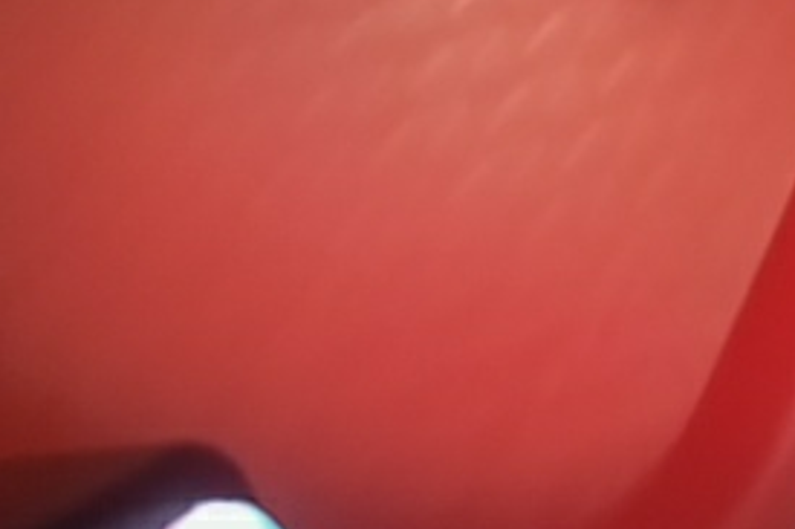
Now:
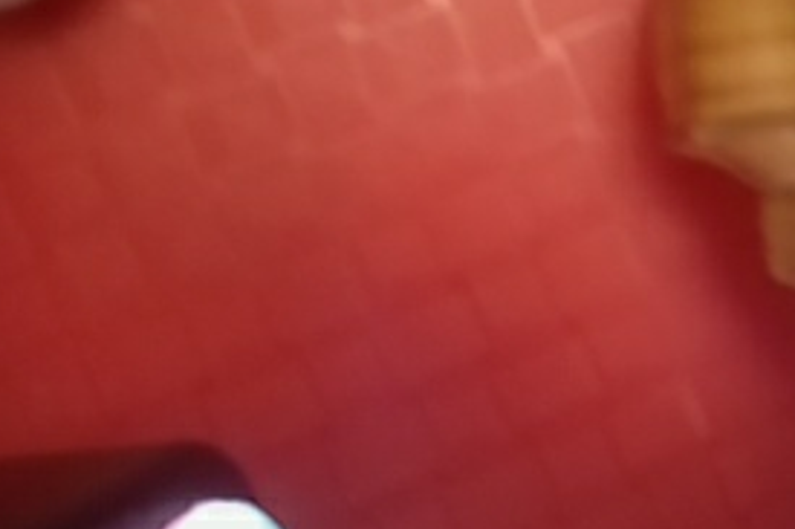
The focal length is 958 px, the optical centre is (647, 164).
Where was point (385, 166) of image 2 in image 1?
out of view
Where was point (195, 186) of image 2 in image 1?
out of view
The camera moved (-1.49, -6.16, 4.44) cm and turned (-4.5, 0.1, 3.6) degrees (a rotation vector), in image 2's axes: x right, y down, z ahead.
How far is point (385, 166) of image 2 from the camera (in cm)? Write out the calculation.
Same point in image 1: out of view, so can't triangulate
Estimated depth: about 8.8 cm
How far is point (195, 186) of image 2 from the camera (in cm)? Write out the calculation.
Same point in image 1: out of view, so can't triangulate
Estimated depth: about 8.5 cm
